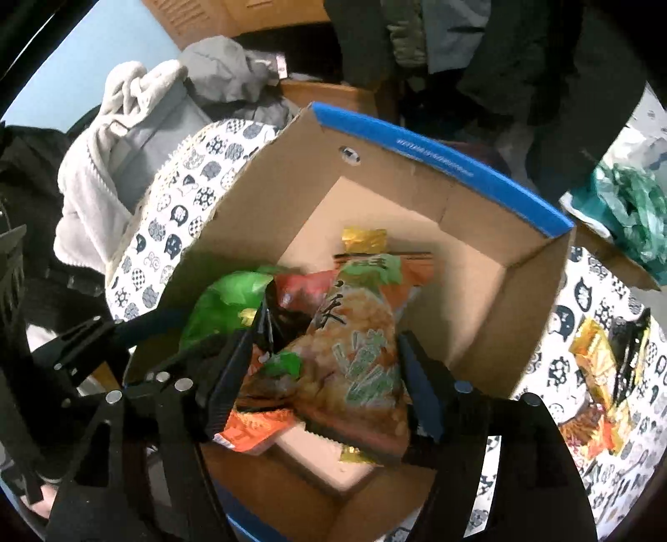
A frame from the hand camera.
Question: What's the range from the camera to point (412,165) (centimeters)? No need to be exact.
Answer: Roughly 18 cm.

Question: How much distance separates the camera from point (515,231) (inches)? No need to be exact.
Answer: Approximately 6 in.

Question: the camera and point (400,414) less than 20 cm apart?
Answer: yes

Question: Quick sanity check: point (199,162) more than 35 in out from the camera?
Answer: no

